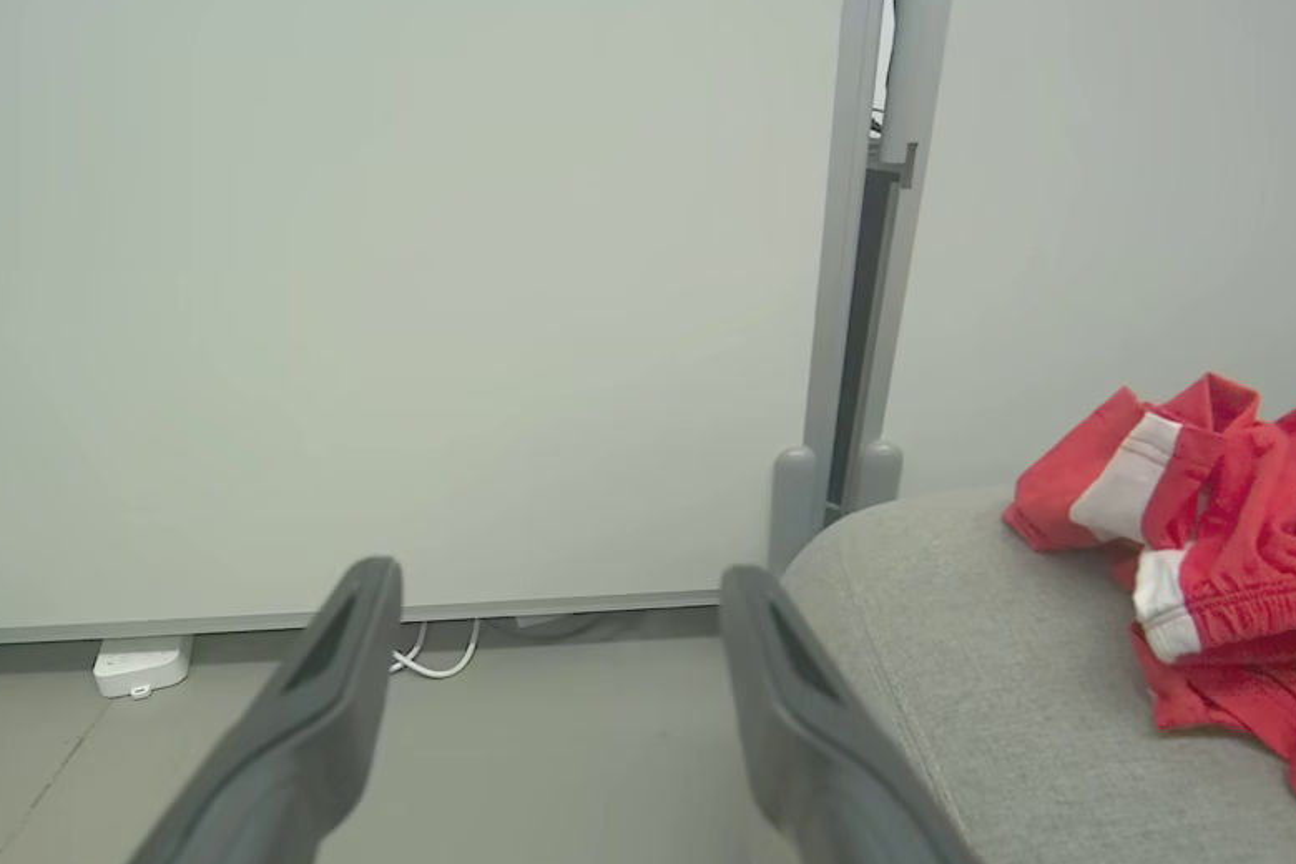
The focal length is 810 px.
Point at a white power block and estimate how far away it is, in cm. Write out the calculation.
Location: (142, 663)
Opposite edges: (93, 667), (186, 667)
Size in the image = 186 - 93 = 93 px
True size: about 10.1 cm
Distance = focal length * true size / size in the image = 810 * 10.1 / 93 = 88.0 cm
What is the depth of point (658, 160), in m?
0.64
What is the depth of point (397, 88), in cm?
61.4
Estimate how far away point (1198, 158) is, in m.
0.63
